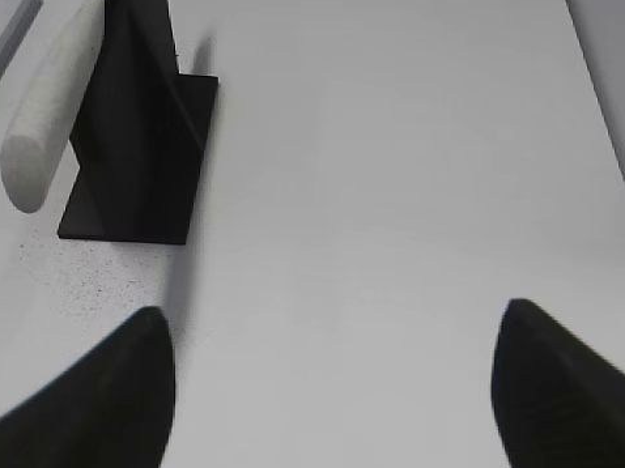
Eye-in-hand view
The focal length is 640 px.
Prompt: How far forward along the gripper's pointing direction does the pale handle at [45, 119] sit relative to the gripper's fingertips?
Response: 155 mm

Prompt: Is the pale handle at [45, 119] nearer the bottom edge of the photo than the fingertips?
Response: no

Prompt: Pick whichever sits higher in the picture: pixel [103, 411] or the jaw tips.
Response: the jaw tips

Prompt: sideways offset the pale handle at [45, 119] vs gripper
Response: left: 115 mm

